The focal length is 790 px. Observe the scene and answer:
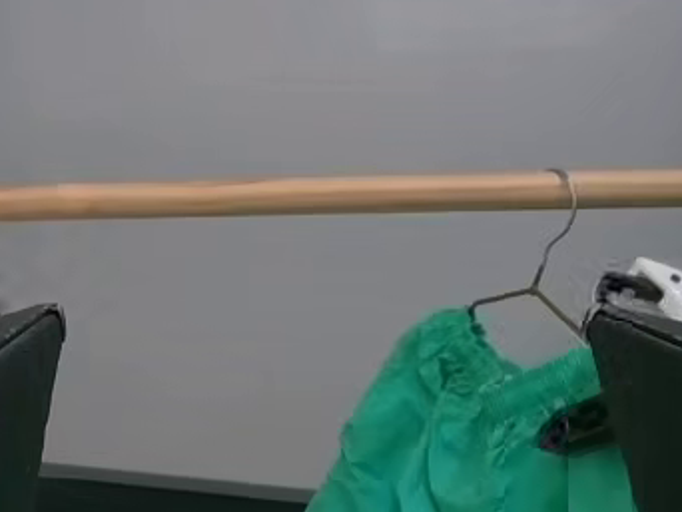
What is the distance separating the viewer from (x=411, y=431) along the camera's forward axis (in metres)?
0.608

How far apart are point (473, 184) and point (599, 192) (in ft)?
0.282

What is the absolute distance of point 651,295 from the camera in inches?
16.93

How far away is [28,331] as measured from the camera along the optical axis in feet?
0.283

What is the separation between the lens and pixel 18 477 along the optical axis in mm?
80

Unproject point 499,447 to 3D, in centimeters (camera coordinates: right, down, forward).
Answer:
(11.1, 13.6, 56.8)

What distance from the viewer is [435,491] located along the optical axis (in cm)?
57.5

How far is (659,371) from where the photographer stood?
93mm

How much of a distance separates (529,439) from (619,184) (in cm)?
18.6

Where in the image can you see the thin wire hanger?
(533,283)

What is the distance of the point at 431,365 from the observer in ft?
2.017

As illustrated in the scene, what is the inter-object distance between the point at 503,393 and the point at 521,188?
5.73 inches

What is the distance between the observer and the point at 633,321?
0.327 ft

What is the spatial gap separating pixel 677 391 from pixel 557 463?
1.581ft

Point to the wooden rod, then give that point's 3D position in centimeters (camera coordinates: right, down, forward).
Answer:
(312,192), at (-2.2, -4.6, 56.8)

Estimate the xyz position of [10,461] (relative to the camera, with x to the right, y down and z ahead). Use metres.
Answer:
(-0.034, 0.021, 0.078)
